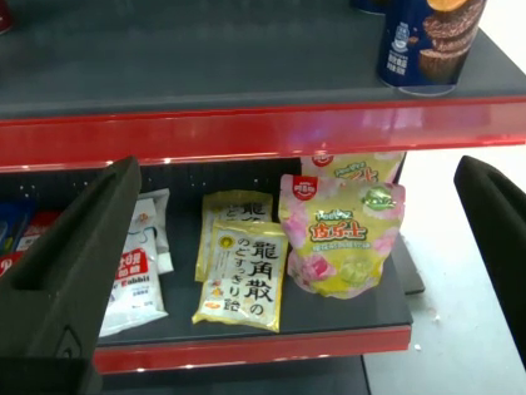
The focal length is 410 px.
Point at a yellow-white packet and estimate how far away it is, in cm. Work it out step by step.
Pixel: (242, 290)
Endpoints: (209, 270), (282, 278)
Apparent span = sqrt((282 - 209)**2 + (278 - 270)**2) = 73 px
Physical span ~ 12.3 cm
Distance = focal length * physical span / apparent span = 410 * 12.3 / 73 = 69.1 cm
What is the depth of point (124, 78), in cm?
34.3
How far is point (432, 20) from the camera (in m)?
0.288
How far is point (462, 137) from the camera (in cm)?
34.8
